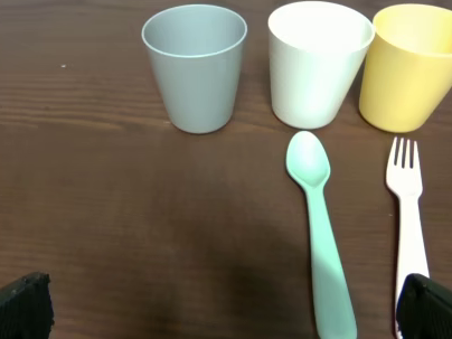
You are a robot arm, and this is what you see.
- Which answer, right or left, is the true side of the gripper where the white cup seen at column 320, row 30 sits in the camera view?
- Right
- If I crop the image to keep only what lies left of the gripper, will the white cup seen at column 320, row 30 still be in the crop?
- No
